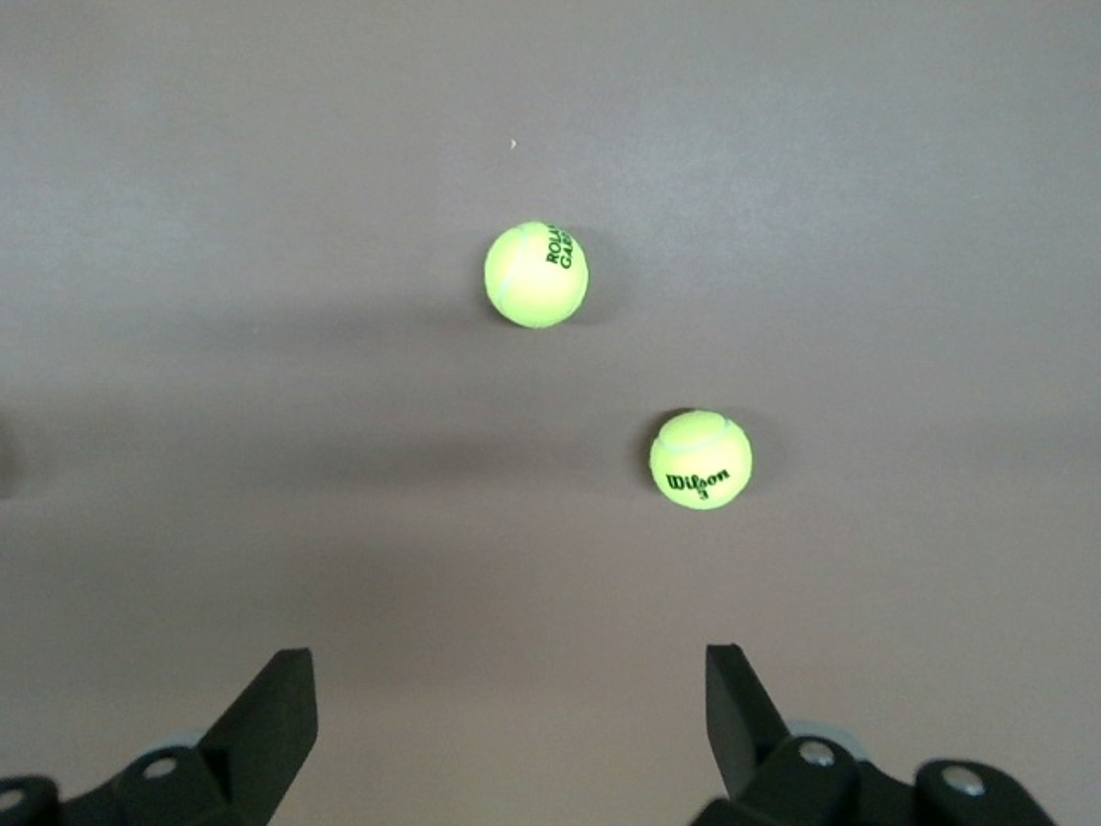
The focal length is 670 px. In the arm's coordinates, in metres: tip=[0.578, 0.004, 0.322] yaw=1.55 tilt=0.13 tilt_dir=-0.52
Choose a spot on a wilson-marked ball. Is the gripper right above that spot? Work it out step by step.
Wilson-marked ball: pixel (701, 458)
Going straight down, the gripper lands at: (563, 392)
Error right in the image ≈ 0.091 m
Error up in the image ≈ -0.032 m
Image right, in the arm's axes = (cos(yaw), sin(yaw)) = (cos(1.55), sin(1.55)) = (0.021, 1.000)
Image up, in the arm's axes = (-sin(yaw), cos(yaw)) = (-1.000, 0.021)
Move = error right × image right + error up × image up = 0.091 × (0.021, 1.000) + (-0.032) × (-1.000, 0.021) = (0.034, 0.090) m
Target = tip + move = (0.578, 0.004) + (0.034, 0.090) = (0.612, 0.094) m
Length of the move = √(0.034² + 0.090²) = 0.096 m
Lined up (within 0.02 m)? 0.096 ≥ 0.02, so no
